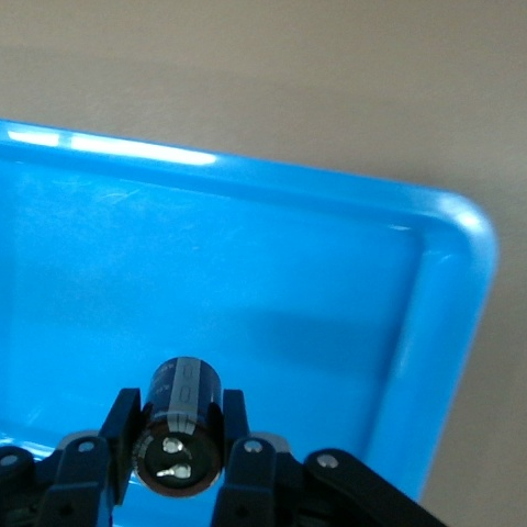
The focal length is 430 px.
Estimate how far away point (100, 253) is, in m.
0.276
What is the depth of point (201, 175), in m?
0.225
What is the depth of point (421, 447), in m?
0.248
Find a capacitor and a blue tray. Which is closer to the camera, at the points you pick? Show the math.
Capacitor: pixel (177, 452), depth: about 12.8 cm
Blue tray: pixel (82, 258), depth: about 27.8 cm
Comparison: 12.8 < 27.8
Answer: capacitor
